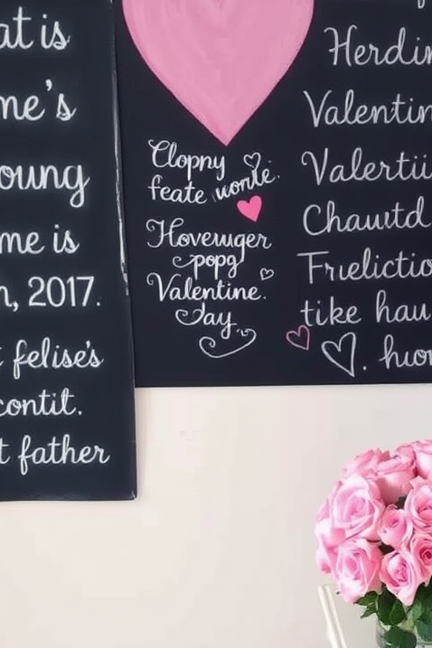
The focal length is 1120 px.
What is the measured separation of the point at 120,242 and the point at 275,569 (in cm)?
73

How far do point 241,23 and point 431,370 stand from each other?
755 millimetres

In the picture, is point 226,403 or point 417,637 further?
point 226,403

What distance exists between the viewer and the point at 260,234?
2.13m

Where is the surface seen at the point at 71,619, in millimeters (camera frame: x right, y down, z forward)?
(-294, 603, 2249)

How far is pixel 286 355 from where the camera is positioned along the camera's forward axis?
7.12ft

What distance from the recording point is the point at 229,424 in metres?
2.19

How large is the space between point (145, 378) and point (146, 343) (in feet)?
0.22

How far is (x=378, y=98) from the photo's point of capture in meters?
2.11

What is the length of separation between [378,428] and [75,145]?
2.64 ft

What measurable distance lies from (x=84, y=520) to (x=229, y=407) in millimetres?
370

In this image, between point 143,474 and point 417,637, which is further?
point 143,474

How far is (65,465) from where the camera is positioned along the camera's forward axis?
2178mm

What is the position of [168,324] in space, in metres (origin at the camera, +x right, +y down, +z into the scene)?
(-0.09, 0.00, 2.15)

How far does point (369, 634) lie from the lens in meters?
1.95

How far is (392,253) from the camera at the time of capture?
2155 millimetres

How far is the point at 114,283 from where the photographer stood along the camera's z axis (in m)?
2.13

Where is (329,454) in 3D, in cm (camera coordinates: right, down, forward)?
(23, 26, 221)

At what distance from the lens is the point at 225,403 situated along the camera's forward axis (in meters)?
2.18

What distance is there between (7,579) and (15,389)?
15.6 inches
